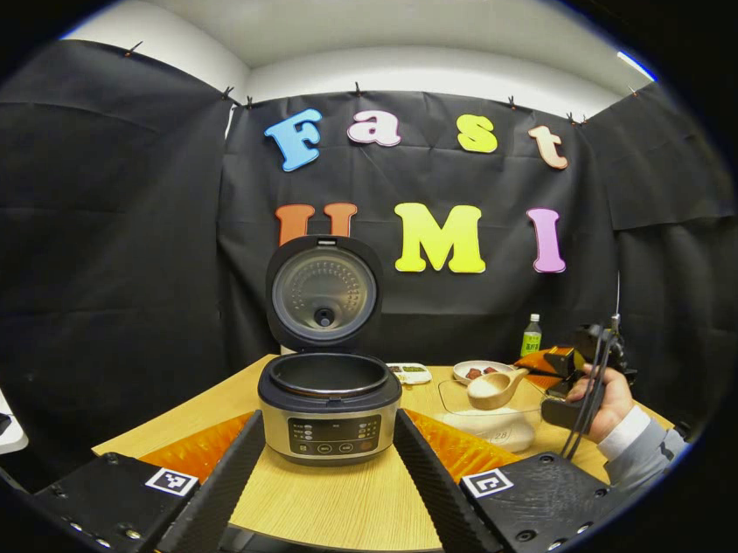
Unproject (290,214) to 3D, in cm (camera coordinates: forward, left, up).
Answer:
(107.8, 31.3, 29.1)

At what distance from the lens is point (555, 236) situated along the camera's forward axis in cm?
98.0

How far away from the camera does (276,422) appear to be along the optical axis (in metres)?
0.317

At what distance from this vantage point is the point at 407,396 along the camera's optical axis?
2.166ft

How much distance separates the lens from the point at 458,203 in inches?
41.93

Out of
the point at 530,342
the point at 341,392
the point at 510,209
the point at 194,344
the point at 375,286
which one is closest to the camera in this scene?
the point at 341,392

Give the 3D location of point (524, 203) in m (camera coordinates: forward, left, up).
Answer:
(1.028, -0.671, 0.358)

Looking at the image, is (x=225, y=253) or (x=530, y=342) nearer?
(x=530, y=342)

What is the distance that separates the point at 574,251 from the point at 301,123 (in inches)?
54.69

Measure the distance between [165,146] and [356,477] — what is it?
4.204ft

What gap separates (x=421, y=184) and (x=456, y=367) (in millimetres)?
796

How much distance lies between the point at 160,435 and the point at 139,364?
1.743ft

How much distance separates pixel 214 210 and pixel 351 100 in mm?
883

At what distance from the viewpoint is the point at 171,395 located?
0.760 meters

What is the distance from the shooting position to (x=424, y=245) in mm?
1054

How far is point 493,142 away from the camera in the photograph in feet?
3.499

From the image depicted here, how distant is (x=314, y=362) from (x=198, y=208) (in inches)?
35.41

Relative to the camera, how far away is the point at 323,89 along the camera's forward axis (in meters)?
1.116

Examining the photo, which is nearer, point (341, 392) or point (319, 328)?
point (341, 392)

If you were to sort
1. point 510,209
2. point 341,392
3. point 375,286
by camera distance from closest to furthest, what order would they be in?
point 341,392 < point 375,286 < point 510,209

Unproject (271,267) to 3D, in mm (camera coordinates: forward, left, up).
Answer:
(487, 177, 20)

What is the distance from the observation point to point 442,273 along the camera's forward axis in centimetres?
103.9

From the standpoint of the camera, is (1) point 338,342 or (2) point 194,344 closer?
(1) point 338,342
